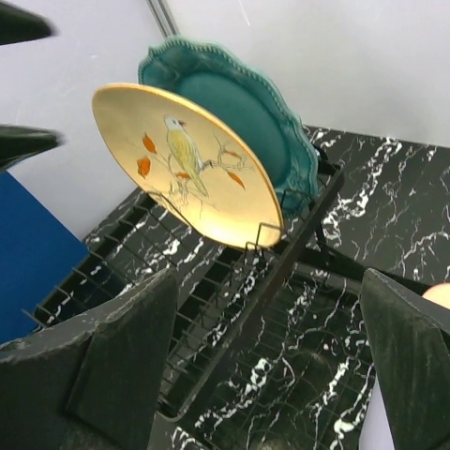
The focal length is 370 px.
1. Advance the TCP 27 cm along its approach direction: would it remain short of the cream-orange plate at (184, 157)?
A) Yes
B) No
B
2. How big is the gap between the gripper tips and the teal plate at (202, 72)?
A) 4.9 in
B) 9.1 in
B
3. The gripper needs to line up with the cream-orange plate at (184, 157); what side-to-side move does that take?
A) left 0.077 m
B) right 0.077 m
A
